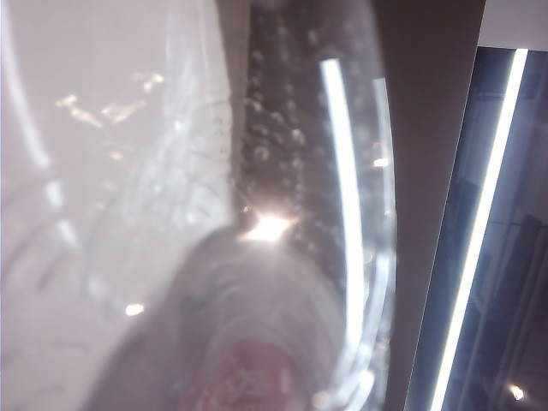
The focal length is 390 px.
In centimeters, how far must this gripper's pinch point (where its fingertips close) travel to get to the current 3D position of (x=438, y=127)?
46.3

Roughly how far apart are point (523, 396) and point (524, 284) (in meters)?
0.880

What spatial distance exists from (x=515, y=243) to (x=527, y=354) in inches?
31.77

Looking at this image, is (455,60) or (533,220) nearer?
(455,60)

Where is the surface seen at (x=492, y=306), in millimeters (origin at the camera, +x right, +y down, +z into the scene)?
(1456, 700, 2666)

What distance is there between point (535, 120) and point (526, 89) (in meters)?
0.189

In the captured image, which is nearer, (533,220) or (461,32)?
(461,32)

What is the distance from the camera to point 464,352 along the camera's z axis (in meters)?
2.835

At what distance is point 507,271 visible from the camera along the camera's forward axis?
8.413ft

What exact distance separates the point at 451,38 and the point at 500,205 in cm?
231.9

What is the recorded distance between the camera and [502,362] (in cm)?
274.2

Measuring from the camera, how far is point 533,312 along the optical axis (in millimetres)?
2568

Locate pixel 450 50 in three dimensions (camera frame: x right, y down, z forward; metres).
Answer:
(0.204, -0.183, 0.464)

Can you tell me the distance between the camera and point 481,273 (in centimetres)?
262.6

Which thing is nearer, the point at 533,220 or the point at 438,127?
the point at 438,127

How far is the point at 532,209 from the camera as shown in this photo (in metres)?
2.414

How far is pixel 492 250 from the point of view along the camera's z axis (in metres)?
2.557

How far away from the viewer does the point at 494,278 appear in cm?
260.6

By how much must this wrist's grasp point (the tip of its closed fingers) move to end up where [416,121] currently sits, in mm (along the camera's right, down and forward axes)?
(181, -141, 391)

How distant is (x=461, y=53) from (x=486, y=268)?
2.511 metres

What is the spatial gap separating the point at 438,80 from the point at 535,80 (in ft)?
7.354

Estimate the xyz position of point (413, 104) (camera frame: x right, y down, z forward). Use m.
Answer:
(0.167, -0.124, 0.482)

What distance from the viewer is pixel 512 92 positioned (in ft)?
7.240
